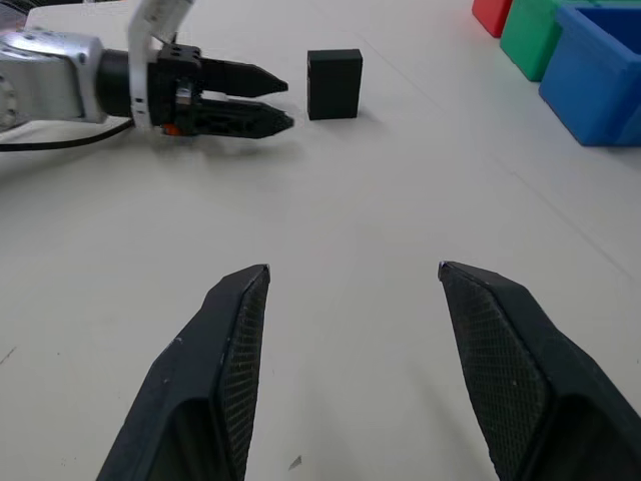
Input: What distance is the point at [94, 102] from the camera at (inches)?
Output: About 11.5 in from the camera.
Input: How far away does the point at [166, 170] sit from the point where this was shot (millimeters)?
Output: Close to 298 mm.
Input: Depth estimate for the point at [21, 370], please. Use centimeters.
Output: That's 19.2 cm.
